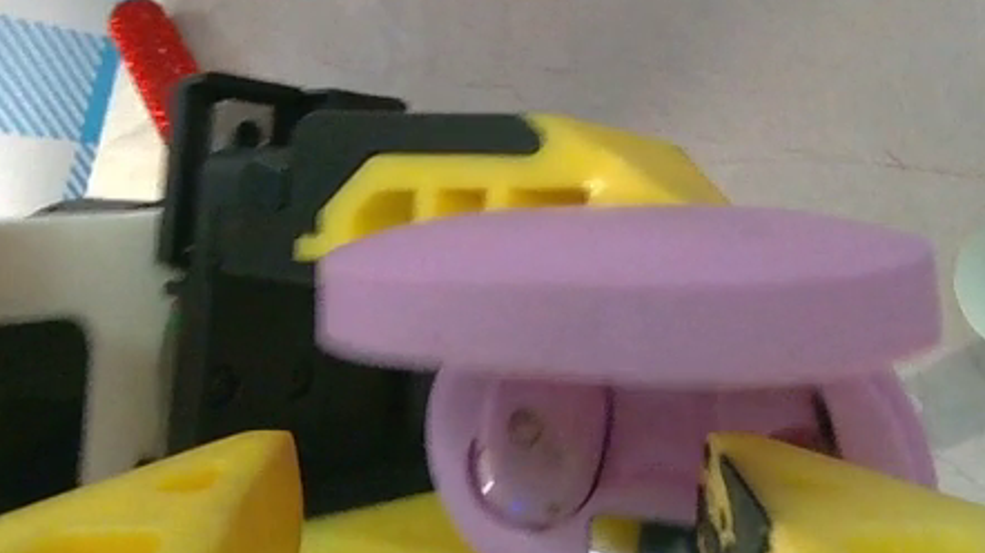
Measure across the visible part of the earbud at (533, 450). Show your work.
Real size ≈ 1.6 cm
Endpoints: (477, 439), (599, 465)
Size in pixels = √((599 − 477)² + (465 − 439)²) = 125 px
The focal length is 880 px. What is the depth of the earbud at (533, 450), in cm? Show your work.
Depth = focal length × real size / size in pixels = 880 × 1.6 / 125 = 11.3 cm
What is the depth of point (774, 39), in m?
0.31
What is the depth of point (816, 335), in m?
0.07
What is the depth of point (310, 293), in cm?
15.0
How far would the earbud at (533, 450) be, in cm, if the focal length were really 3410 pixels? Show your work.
Depth = focal length × real size / size in pixels = 3410 × 1.6 / 125 = 43.6 cm
